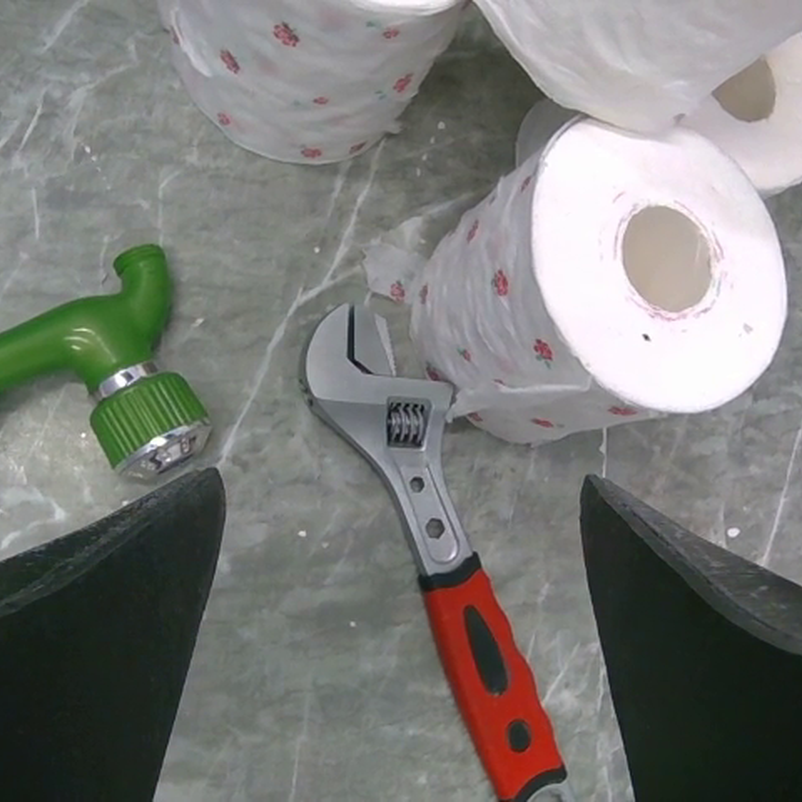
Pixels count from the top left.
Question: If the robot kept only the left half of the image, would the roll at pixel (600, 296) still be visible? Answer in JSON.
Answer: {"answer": "no"}

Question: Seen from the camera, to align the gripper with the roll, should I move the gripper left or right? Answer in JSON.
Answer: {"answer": "right"}

